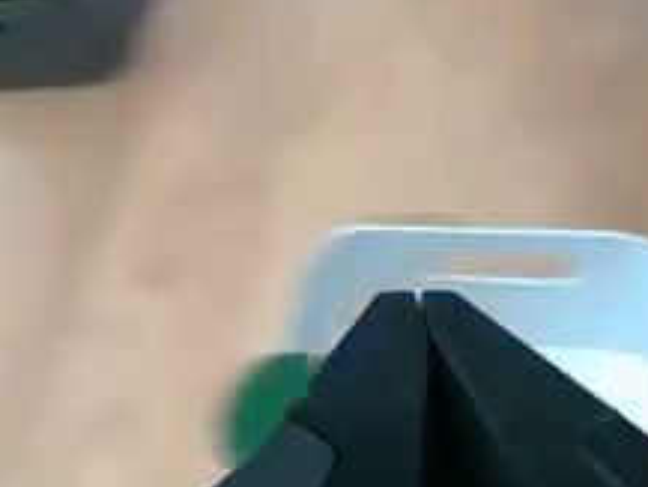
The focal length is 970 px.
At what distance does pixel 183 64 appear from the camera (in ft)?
1.902

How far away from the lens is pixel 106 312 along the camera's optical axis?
0.494 m

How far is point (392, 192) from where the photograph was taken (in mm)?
479

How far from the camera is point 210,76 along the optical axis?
0.567 meters

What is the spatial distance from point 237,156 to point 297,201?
5.1 cm

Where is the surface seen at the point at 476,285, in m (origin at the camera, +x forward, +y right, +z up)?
(0.375, 0.058, -0.016)

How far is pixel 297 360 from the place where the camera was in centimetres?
31.3

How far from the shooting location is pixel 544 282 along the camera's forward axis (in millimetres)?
363

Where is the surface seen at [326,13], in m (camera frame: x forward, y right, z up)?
(0.565, 0.002, 0.136)

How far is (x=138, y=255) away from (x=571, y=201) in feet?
0.726

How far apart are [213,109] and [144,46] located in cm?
8.4

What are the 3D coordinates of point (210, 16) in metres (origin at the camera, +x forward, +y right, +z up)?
(0.597, -0.071, 0.142)

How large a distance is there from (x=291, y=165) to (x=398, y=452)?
1.457ft

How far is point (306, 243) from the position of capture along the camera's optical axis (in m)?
0.479

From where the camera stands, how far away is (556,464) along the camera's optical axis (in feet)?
0.221

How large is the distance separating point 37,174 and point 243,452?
1.049ft

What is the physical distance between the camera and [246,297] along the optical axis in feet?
1.550

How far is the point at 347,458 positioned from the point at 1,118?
0.582 metres
